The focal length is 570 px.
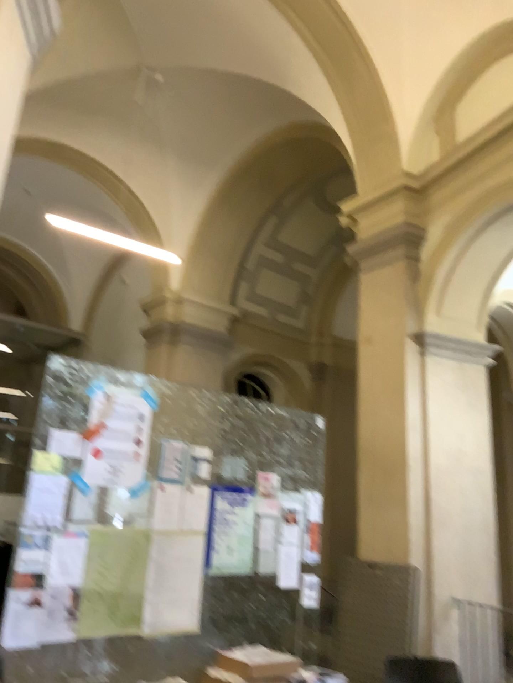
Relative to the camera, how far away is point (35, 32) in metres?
3.47

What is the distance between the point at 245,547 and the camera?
4.25 m

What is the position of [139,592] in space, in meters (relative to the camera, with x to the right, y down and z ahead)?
(-0.75, 1.59, 3.60)

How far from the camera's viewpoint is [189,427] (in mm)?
4109

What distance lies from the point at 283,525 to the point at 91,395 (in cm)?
189

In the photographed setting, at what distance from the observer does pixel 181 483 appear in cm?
398

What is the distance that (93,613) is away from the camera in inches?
134

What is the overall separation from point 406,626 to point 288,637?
1.06m

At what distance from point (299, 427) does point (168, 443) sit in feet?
4.22

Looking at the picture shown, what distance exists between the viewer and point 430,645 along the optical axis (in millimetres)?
3312

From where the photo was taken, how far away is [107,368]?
3.84 meters

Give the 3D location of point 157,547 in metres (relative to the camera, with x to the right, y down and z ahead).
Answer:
(-0.66, 1.36, 3.75)

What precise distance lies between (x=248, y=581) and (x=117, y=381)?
1.77m

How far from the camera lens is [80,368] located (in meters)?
3.68

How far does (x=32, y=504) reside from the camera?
3.31 m

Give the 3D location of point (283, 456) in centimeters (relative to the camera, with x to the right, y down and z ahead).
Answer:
(21, 95, 464)
